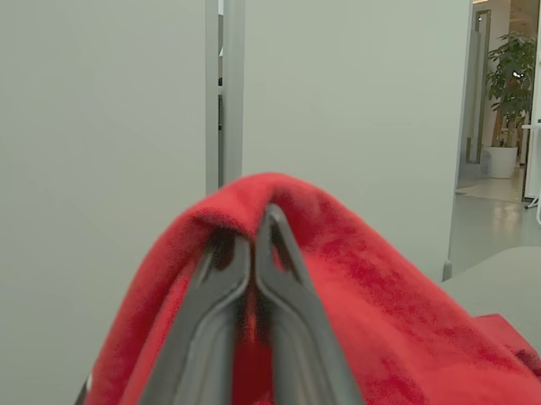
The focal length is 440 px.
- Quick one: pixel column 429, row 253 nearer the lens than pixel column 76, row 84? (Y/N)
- N
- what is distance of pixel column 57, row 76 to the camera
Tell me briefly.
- Roughly 56.8 cm.
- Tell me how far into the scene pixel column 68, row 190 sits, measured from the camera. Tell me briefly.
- About 60.3 cm.
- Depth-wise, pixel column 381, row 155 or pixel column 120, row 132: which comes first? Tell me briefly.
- Looks like pixel column 120, row 132.
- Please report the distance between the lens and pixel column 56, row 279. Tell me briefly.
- Estimated at 61.1 cm.
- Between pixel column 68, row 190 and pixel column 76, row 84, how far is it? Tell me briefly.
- Straight line: 14.9 cm.
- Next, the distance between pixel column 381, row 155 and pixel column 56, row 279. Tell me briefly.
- Straight line: 84.0 cm.
